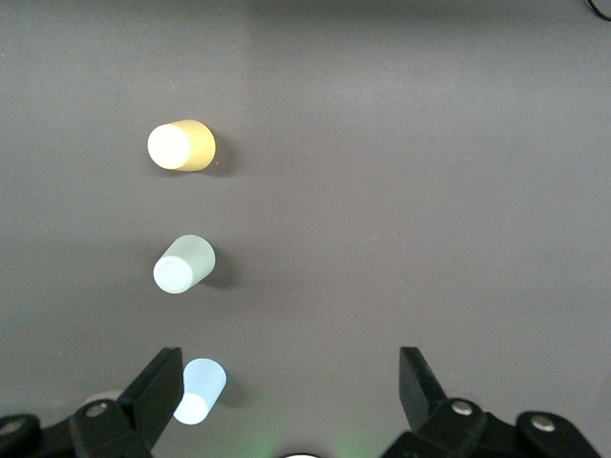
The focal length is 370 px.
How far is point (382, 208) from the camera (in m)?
0.568
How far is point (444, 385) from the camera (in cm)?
64.1
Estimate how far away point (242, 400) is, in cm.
65.8
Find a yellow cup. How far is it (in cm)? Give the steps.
Location: (181, 145)
Endpoints: (181, 120), (181, 170)
Apparent size = 170 - 120 = 50 px
Real size ≈ 6.6 cm
Depth = focal length * real size / apparent size = 370 * 6.6 / 50 = 48.8 cm
